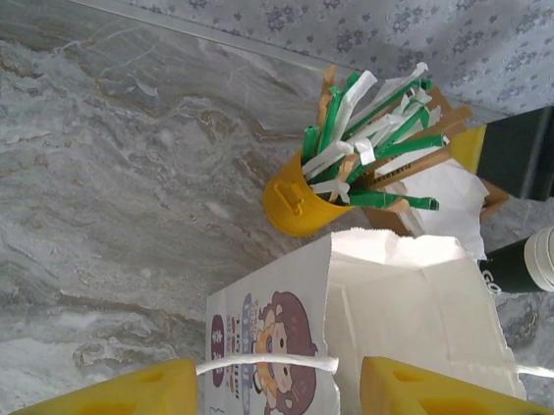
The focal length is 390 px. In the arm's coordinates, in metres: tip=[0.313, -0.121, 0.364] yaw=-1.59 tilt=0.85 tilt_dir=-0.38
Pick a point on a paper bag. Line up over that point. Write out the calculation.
Paper bag: at (358, 293)
Spot straight below the gripper: (153, 372)
Gap right in the picture ≈ 0.168 m
Gap up in the picture ≈ 0.070 m
Picture right, in the arm's axes = (cos(yaw), sin(yaw)) = (cos(-1.59), sin(-1.59)) = (-0.019, -1.000)
Picture up, in the arm's axes = (-sin(yaw), cos(yaw)) = (1.000, -0.019)
Move = gap right * picture right + gap up * picture up = 0.168 * (-0.019, -1.000) + 0.070 * (1.000, -0.019) = (0.067, -0.169) m
Goal = tip + move = (0.313, -0.121) + (0.067, -0.169) = (0.380, -0.290) m
Length of the move = sqrt(0.067^2 + (-0.169)^2) = 0.182 m
Lined up before moving (within 0.02 m)? 0.182 >= 0.02, so no
